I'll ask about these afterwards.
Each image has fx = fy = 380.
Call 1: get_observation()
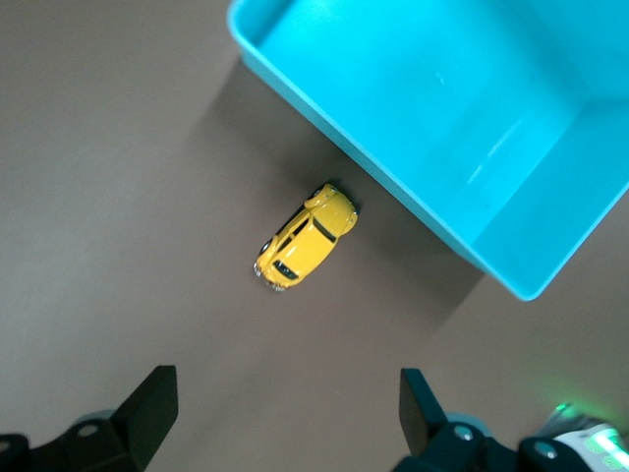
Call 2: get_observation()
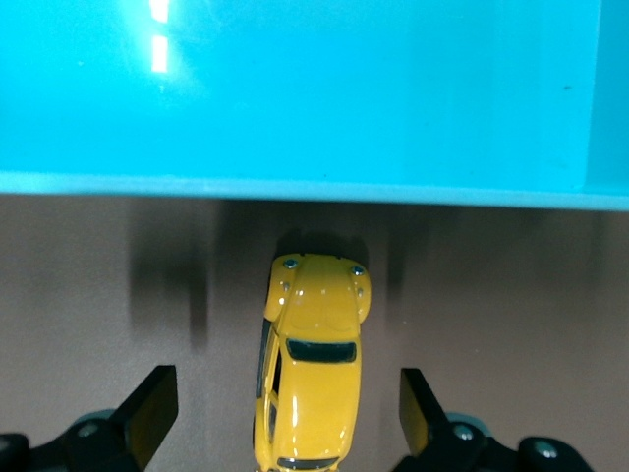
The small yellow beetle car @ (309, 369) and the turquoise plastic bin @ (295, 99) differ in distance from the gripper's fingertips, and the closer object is the small yellow beetle car.
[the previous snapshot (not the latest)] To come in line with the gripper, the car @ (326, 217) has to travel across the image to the left.
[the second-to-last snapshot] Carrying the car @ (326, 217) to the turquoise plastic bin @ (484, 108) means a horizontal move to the right in the frame.
